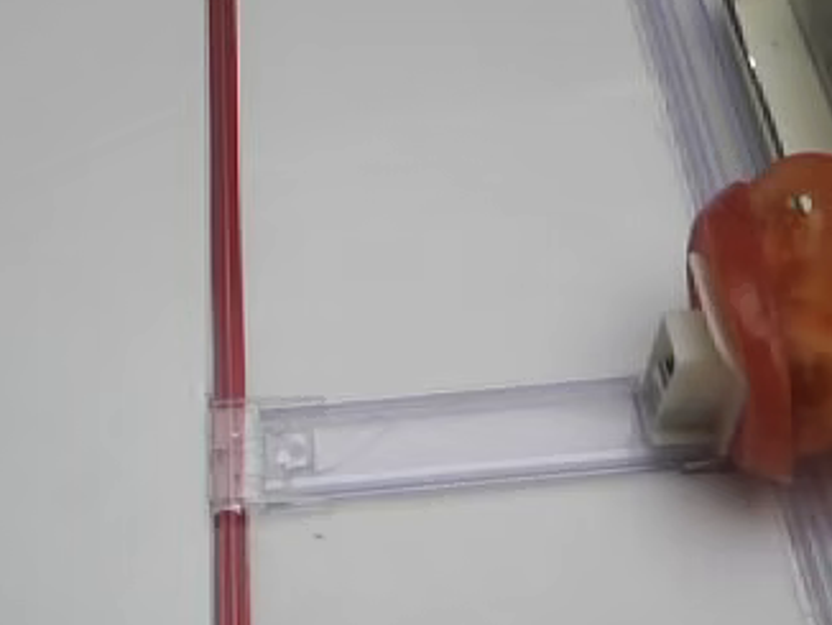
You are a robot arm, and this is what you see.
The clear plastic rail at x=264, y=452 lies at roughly 15 inches from the camera.
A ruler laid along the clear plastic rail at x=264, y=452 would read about 5 inches.
